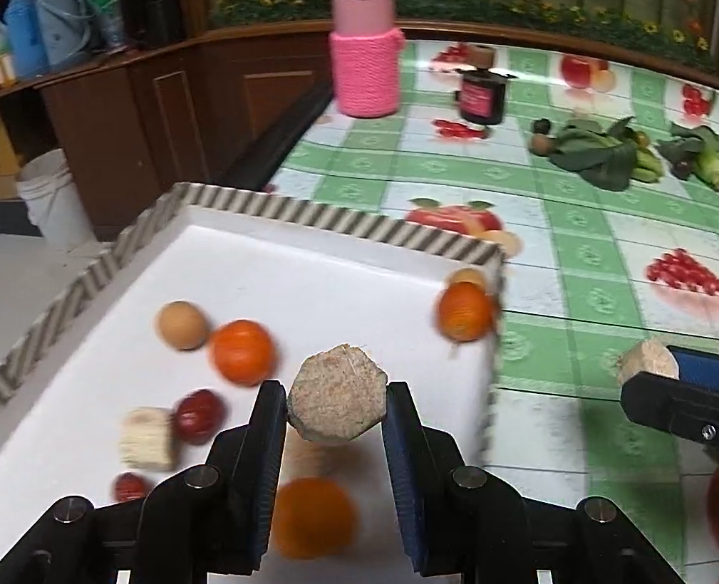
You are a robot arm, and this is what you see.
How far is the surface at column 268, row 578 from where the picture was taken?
Looks like 144mm.
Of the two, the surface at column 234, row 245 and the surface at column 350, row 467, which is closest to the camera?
Should be the surface at column 350, row 467.
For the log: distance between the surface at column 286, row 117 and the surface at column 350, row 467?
They're about 428mm apart.
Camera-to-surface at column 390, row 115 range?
Depth: 496mm.
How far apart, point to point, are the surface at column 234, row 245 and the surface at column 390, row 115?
I get 298mm.
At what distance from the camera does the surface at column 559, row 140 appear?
About 406mm from the camera.
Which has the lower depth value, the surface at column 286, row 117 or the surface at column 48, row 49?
Looks like the surface at column 286, row 117.
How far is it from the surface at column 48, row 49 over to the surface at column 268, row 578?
It's about 1621mm.
